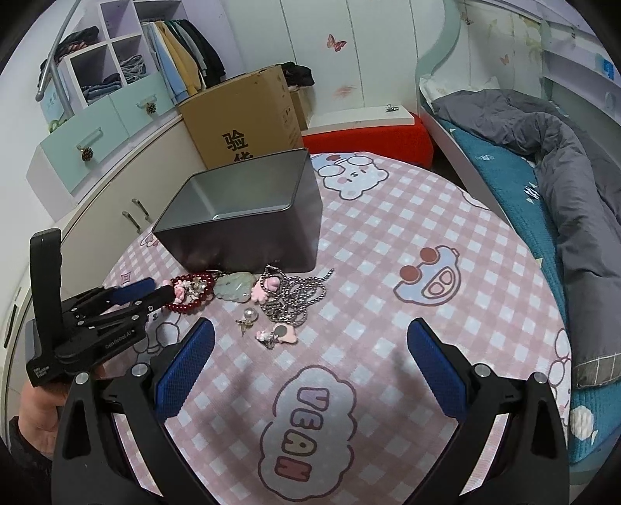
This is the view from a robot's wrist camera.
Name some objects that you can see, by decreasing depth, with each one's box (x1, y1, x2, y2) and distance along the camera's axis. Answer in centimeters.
- cardboard box: [290, 87, 312, 131]; 119.1 cm
- white pillow: [419, 74, 500, 108]; 106.9 cm
- cardboard box: [179, 66, 303, 169]; 86.5 cm
- red bead bracelet: [165, 272, 216, 314]; 20.7 cm
- pink charm: [264, 277, 280, 292]; 19.0 cm
- pink charm: [251, 280, 268, 304]; 19.0 cm
- silver chain necklace: [260, 265, 334, 327]; 18.2 cm
- pink charm: [273, 323, 298, 344]; 16.7 cm
- dark metal box: [153, 149, 323, 273]; 16.0 cm

